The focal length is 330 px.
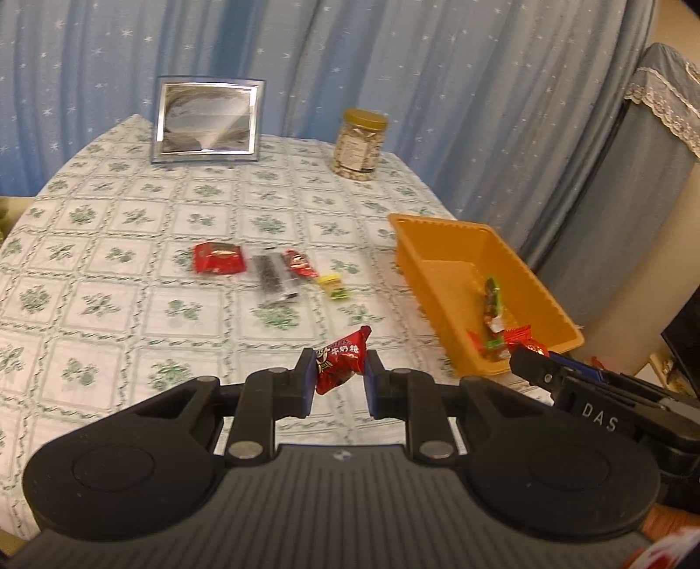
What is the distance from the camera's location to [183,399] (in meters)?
0.08

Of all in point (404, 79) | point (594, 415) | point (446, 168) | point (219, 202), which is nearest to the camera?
point (594, 415)

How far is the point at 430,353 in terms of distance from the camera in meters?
0.37

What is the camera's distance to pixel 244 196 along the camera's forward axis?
520 mm

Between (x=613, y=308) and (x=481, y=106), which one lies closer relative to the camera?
(x=481, y=106)

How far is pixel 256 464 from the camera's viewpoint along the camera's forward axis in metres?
0.06

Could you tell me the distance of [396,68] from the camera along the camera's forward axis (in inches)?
30.25

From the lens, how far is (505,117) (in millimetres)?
889

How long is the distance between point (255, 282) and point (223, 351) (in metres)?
0.11

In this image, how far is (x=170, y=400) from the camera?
8.0 cm

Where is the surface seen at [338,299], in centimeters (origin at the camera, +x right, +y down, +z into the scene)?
(-0.4, 2.6, 39.8)

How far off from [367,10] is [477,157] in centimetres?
59.0

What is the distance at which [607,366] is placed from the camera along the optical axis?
1.22m

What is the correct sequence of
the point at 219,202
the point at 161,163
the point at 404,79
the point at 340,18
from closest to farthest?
the point at 219,202
the point at 161,163
the point at 340,18
the point at 404,79

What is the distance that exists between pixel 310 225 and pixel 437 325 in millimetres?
249

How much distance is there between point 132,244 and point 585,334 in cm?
190.5

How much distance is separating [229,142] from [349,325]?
445mm

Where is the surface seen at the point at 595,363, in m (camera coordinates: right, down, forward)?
(1.275, 0.432, 1.229)

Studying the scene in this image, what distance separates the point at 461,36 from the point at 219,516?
44.88 inches

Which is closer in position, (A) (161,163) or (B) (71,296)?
(B) (71,296)

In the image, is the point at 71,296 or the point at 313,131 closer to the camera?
the point at 71,296

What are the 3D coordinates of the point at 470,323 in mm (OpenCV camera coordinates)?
(179, 64, 426)

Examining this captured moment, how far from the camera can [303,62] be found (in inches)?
28.02
